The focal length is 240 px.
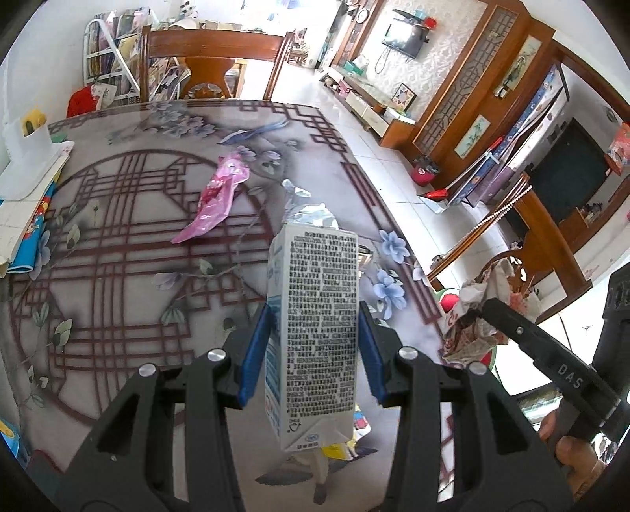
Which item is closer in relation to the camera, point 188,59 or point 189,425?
point 189,425

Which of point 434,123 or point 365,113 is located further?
point 365,113

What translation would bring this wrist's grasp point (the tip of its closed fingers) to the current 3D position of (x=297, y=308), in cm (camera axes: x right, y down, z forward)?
(-0.6, -0.9, -3.0)

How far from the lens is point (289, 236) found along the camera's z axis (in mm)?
107

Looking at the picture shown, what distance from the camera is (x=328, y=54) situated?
11.462ft

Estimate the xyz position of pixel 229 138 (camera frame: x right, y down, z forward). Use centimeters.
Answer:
(-16.5, -21.3, 42.1)

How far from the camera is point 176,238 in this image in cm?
25.0

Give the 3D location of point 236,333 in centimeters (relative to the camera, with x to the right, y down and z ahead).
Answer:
(-3.1, 3.5, 9.1)

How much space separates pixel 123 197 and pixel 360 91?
3.117 m

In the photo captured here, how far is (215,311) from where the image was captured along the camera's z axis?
23.8cm

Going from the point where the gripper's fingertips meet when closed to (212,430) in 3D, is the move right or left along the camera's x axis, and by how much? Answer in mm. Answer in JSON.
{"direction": "left", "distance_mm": 26}

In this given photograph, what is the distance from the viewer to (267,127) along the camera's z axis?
0.481 m

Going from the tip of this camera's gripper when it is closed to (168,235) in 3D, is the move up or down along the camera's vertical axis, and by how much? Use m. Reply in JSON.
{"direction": "up", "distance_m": 0.050}

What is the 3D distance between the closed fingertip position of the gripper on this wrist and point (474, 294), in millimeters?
115

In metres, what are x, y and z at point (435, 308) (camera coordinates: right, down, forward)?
(0.191, 0.096, 0.337)

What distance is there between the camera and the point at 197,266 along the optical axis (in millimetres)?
261

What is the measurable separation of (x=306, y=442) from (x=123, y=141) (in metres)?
0.532

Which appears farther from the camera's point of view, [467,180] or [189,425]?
[467,180]

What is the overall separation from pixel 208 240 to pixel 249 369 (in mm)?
242

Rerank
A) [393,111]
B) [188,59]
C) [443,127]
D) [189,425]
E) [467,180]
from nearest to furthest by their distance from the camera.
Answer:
1. [189,425]
2. [188,59]
3. [467,180]
4. [443,127]
5. [393,111]

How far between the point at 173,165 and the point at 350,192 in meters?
0.315

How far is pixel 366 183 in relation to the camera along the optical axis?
0.466 m

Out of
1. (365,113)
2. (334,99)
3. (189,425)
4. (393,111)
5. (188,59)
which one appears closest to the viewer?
(189,425)

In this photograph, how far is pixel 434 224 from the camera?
187.7 centimetres

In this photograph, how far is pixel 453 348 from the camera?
0.148 m

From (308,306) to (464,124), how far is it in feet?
8.283

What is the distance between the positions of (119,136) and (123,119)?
87 mm
